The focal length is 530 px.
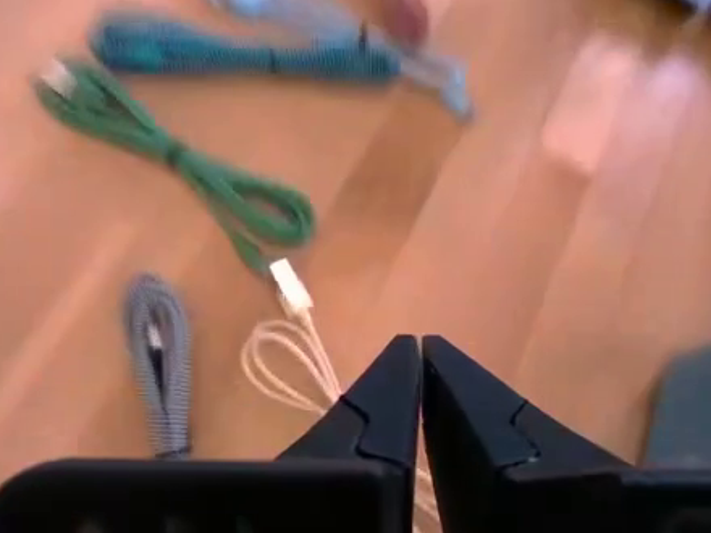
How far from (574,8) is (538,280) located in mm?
211

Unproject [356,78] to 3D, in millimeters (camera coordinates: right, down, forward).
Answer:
(1, -116, 322)

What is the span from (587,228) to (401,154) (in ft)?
0.436

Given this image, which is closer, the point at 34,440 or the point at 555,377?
the point at 34,440

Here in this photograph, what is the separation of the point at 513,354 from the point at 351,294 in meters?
0.103

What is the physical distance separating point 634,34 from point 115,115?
0.367m

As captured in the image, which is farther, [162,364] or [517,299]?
[517,299]

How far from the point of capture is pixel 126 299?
265 mm

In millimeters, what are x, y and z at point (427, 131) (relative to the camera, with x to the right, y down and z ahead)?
(45, -85, 327)

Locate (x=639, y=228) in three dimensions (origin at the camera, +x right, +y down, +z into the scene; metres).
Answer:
(0.192, -0.026, 0.349)

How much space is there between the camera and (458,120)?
0.334m

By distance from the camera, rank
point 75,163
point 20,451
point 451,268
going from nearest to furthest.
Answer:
1. point 20,451
2. point 75,163
3. point 451,268

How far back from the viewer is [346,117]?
0.316m

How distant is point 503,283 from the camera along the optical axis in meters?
0.316

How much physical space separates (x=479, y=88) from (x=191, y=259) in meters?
0.214

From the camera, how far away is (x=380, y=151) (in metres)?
0.317

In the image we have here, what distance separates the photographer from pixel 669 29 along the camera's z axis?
396 millimetres

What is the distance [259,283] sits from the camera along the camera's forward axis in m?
0.283

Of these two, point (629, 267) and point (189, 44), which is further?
point (629, 267)

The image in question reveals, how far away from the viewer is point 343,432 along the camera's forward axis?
6.5 cm

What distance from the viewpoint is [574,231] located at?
0.336m

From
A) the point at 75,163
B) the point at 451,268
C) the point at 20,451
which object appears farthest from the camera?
the point at 451,268

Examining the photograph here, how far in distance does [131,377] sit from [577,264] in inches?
10.58
